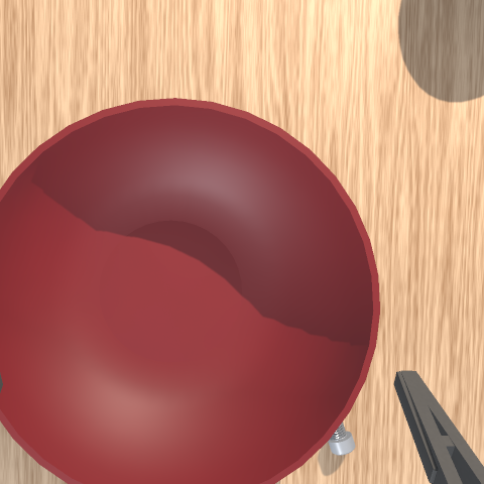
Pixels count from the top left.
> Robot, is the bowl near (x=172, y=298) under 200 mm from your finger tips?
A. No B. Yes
B
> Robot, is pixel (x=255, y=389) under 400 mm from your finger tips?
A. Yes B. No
A
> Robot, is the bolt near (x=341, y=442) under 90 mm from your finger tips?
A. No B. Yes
A
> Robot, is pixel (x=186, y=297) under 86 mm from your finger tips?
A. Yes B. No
B
